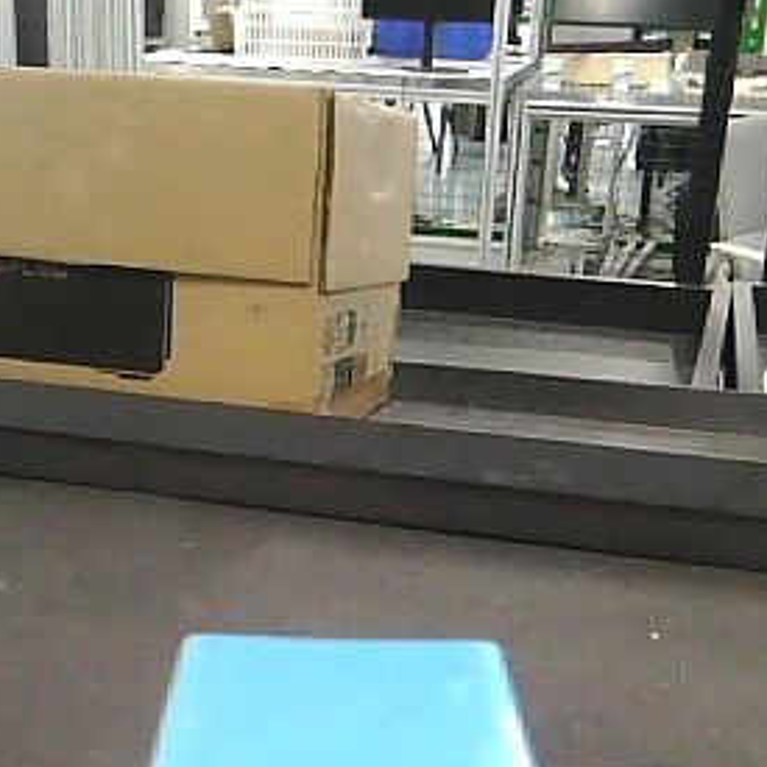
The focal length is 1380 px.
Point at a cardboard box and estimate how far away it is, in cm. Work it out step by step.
Location: (163, 235)
Endpoints: (48, 380), (75, 75)
Size in pixels = √((75 − 48)² + (380 − 75)²) = 306 px
Real size ≈ 21.3 cm
Depth = focal length × real size / size in pixels = 1380 × 21.3 / 306 = 96.1 cm
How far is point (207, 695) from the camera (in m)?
0.113
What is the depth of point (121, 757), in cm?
67.5
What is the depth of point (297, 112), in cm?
90.6
